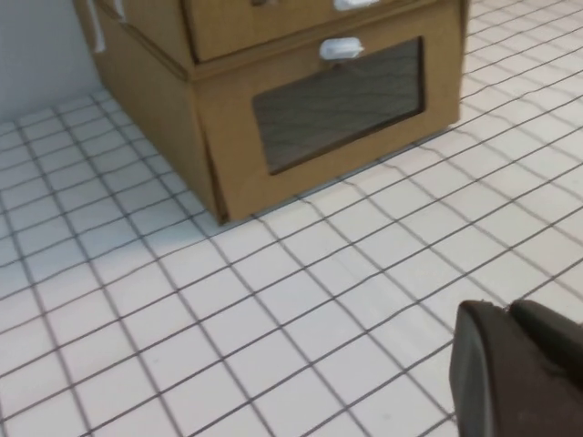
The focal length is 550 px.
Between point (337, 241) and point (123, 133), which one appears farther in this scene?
point (123, 133)

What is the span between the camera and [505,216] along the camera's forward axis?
1.504 ft

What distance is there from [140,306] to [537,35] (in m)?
0.594

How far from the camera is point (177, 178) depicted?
0.533m

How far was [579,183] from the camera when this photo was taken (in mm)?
481

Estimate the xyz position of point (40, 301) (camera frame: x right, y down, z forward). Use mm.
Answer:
(-190, 59, 431)

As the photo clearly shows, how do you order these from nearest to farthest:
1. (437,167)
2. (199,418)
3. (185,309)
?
(199,418) → (185,309) → (437,167)

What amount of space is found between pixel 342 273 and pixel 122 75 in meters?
0.316

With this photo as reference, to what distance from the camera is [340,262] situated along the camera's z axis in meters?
0.434

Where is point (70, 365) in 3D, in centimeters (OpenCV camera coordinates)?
(-14.9, 9.7, 38.4)

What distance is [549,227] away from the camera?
1.456ft

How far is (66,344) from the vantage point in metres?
0.400

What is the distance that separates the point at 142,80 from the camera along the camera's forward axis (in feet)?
1.651

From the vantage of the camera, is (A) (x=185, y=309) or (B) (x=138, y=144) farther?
(B) (x=138, y=144)

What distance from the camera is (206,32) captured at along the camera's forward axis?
1.199ft

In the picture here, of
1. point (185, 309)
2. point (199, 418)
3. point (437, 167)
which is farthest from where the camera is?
point (437, 167)

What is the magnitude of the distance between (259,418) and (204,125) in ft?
0.703

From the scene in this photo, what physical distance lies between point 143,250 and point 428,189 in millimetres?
253

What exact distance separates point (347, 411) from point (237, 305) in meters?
0.115

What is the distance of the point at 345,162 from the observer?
50.8 cm

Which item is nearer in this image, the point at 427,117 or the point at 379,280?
the point at 379,280

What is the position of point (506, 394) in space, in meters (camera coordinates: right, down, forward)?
(0.032, 0.025, 0.081)

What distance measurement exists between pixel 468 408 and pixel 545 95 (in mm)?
572
